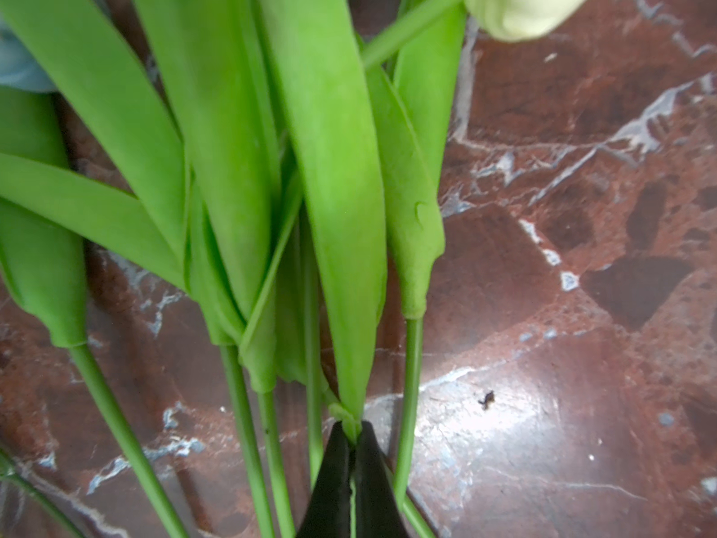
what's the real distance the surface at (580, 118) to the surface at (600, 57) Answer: 1.6 cm
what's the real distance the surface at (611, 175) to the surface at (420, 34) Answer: 6.9 cm
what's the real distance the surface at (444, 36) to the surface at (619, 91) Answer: 5.6 cm
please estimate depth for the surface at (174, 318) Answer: 10.6 cm
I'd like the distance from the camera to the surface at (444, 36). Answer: 7.6 cm
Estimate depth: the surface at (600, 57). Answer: 8.7 cm
